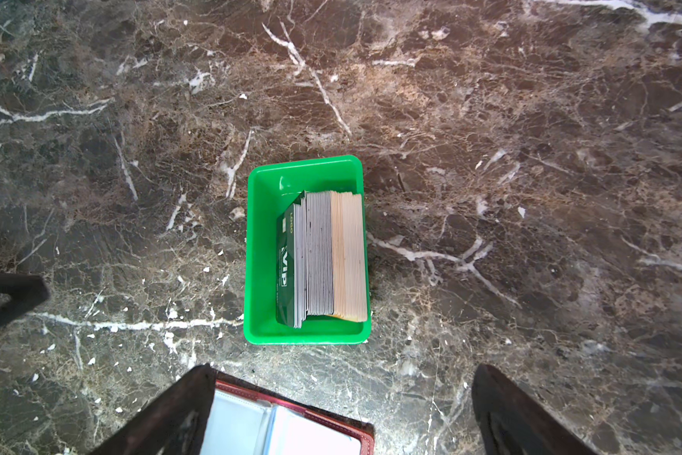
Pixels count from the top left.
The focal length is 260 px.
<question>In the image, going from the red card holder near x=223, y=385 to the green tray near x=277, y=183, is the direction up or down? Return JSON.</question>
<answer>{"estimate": "up"}</answer>
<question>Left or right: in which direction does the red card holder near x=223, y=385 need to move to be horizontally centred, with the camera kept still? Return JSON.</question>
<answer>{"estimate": "right"}</answer>
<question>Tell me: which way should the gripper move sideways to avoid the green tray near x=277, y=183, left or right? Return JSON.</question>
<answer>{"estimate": "right"}</answer>
